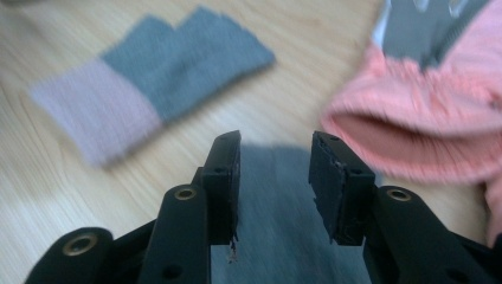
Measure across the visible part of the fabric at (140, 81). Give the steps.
Real size ≈ 15.2 cm
Opposite edges: (65, 130), (235, 22)
Size in pixels = √((235 − 65)² + (130 − 22)²) = 201 px
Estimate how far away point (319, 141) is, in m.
0.096
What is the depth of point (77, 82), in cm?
17.6
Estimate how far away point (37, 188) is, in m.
0.160
